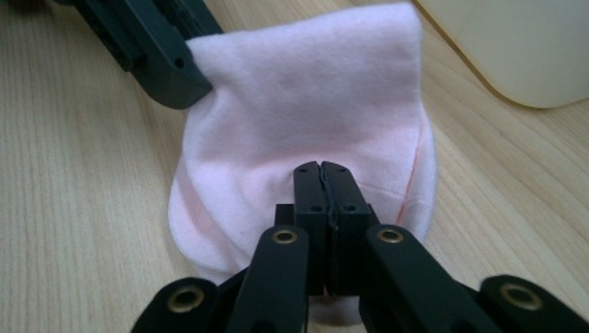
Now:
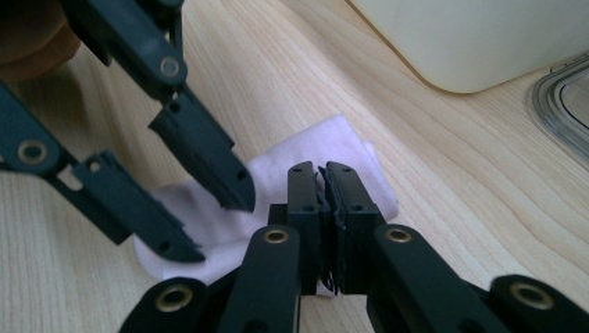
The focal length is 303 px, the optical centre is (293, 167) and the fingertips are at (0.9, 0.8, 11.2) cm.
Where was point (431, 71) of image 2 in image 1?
[499, 79]
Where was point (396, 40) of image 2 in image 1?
[463, 42]
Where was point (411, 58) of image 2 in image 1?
[479, 64]
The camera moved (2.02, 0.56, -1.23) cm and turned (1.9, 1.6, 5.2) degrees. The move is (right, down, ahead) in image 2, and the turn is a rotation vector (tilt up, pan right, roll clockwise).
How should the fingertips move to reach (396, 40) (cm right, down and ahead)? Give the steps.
Same point in image 1: (463, 42)
Lens distortion: small
Without the rotation = (463, 42) rotated by (-1.9, -1.6, -5.2) degrees = (439, 41)
Disparity in x = 439 − 396 = 43 px
Pixels from centre = 439 − 293 = 146 px
Depth = (focal length × move right − pixels from centre × move ahead) ÷ disparity = (303 × 2.02 − 146 × (-1.23)) ÷ 43 = (612.06 − (-179.58)) ÷ 43 = 791.64 ÷ 43 = 18.4 cm
Right of the camera = (x − centre x) × depth ÷ focal length = (396 − 293) × 18.4 ÷ 303 = 6.3 cm
Down from the camera = (y − centre y) × depth ÷ focal length = (40 − 167) × 18.4 ÷ 303 = -7.7 cm
From the fingertips = (right, down, depth) − fingertips = (6.3, -7.7, 18.4) − (0.9, 0.8, 11.2) = (5.4, -8.5, 7.2) cm
Between the fingers? no
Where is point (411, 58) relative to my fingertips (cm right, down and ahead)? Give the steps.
Same point in image 1: (479, 64)
Lens distortion: small
Without the rotation = (479, 64) rotated by (-1.9, -1.6, -5.2) degrees = (456, 61)
Disparity in x = 456 − 411 = 45 px
Pixels from centre = 456 − 293 = 163 px
Depth = (focal length × move right − pixels from centre × move ahead) ÷ disparity = (303 × 2.02 − 163 × (-1.23)) ÷ 45 = (612.06 − (-200.49)) ÷ 45 = 812.55 ÷ 45 = 18.1 cm
Right of the camera = (x − centre x) × depth ÷ focal length = (411 − 293) × 18.1 ÷ 303 = 7.0 cm
Down from the camera = (y − centre y) × depth ÷ focal length = (58 − 167) × 18.1 ÷ 303 = -6.5 cm
From the fingertips = (right, down, depth) − fingertips = (7.0, -6.5, 18.1) − (0.9, 0.8, 11.2) = (6.1, -7.3, 6.9) cm
Between the fingers? no
